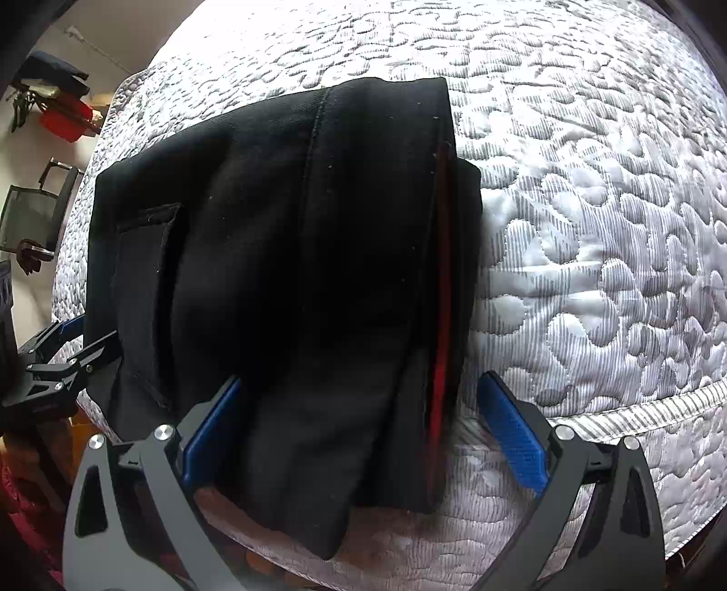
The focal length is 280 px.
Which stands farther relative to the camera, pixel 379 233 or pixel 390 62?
pixel 390 62

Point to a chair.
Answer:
[37,214]

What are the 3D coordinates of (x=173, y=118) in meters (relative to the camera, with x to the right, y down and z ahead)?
(-0.219, -0.207, 0.212)

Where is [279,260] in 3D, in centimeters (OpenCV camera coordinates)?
(-2.7, -1.2, 8.4)

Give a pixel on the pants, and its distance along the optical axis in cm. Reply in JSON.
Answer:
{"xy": [296, 273], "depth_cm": 8.5}

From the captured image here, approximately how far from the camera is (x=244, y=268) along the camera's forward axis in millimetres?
85

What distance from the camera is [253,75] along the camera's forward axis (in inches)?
7.03

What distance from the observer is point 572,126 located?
9.6 centimetres

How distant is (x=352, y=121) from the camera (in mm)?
72

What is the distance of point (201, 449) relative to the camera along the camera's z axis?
67 millimetres

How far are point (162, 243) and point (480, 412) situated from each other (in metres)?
0.155

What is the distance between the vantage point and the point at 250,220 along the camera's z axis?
0.275ft

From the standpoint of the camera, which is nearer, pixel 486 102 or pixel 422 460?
pixel 422 460

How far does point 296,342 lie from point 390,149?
0.069 metres

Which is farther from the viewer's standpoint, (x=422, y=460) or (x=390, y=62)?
(x=390, y=62)

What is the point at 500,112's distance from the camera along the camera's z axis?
11.1 centimetres

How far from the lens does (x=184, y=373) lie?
0.335 feet

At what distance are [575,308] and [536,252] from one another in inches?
1.20

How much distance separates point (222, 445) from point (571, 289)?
0.502 ft
